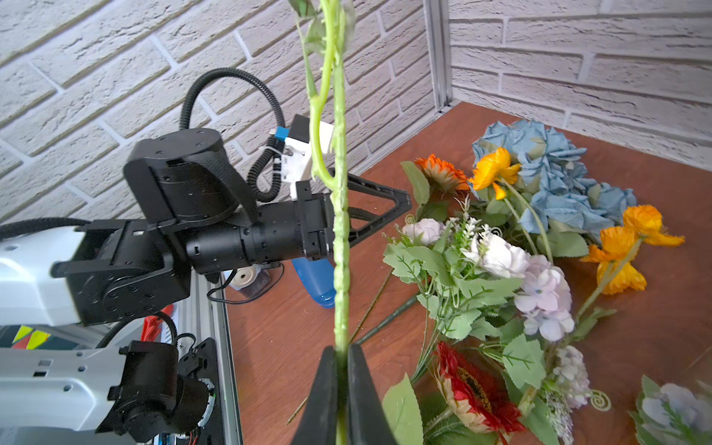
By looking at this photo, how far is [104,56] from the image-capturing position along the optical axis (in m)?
0.372

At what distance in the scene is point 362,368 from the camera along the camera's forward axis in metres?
0.079

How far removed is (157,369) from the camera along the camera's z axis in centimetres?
30.5

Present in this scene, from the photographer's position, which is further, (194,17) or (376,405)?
(194,17)

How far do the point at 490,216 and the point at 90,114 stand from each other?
0.619 meters

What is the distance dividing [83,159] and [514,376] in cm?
67.6

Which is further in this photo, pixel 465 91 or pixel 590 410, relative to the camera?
pixel 465 91

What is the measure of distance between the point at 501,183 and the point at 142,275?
405mm

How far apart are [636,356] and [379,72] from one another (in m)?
0.596

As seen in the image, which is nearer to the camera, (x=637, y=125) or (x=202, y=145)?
(x=202, y=145)

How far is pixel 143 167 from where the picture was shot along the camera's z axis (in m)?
0.175

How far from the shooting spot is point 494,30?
0.495 meters

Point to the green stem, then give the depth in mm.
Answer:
(341, 270), 91 mm

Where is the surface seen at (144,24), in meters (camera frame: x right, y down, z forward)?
(-0.293, -0.271, 0.374)

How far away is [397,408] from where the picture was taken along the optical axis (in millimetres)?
266

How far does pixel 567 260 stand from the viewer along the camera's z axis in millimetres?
326

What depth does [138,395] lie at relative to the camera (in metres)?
0.282

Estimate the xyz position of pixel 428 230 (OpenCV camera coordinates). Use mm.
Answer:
(113, 16, 325)
